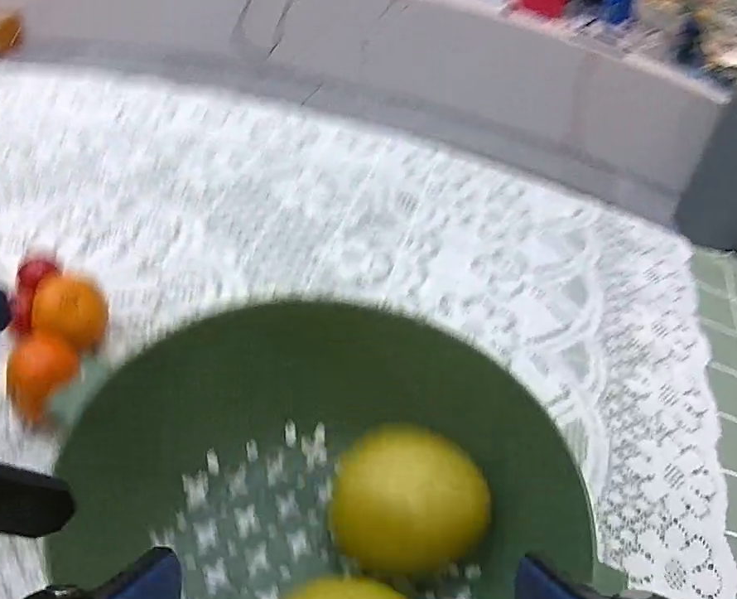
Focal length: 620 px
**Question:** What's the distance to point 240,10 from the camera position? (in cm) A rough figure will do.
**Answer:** 152 cm

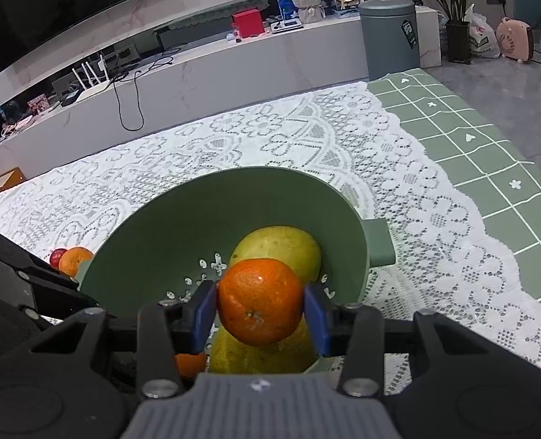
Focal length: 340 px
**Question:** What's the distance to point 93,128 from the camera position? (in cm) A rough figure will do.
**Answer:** 157 cm

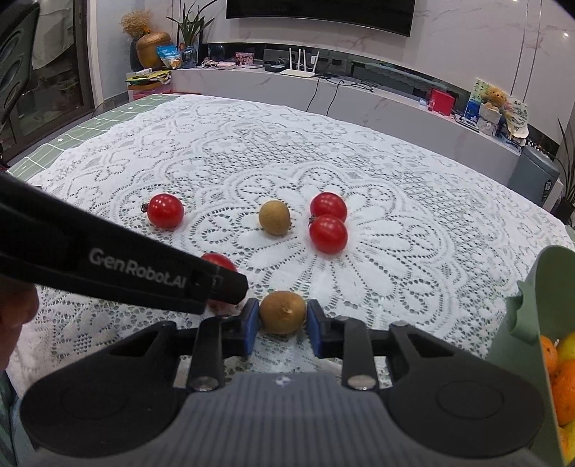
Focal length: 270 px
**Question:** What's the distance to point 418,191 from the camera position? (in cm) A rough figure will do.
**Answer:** 30 cm

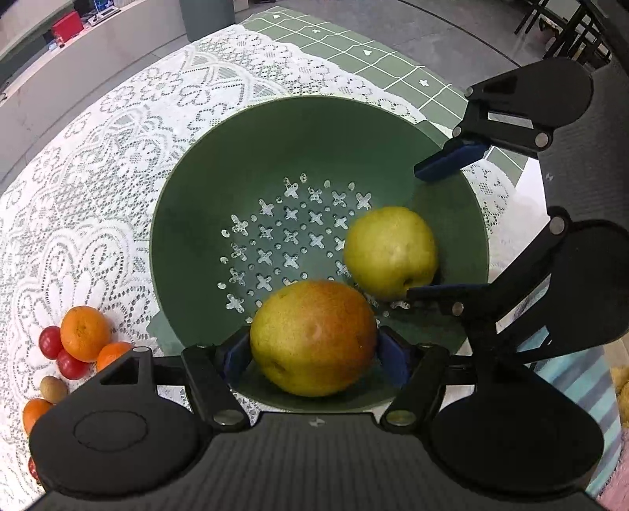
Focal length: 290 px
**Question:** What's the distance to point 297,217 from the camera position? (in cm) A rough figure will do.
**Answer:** 24 cm

